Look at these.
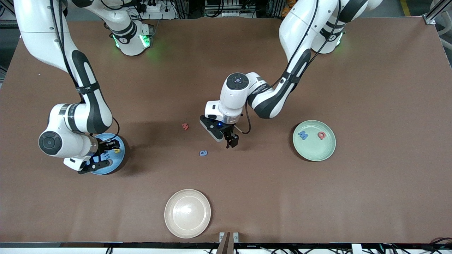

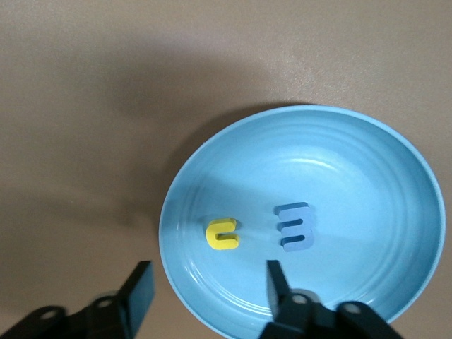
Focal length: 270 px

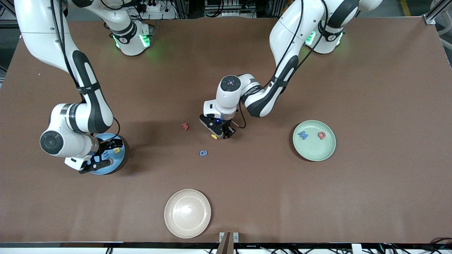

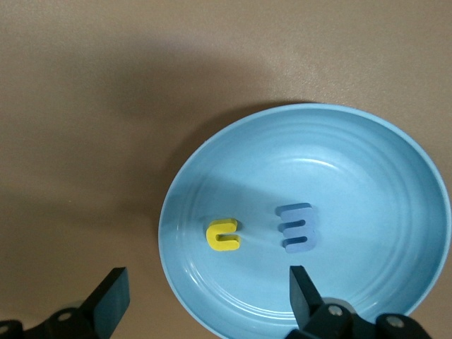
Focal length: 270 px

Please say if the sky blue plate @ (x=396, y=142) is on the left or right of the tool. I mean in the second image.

right

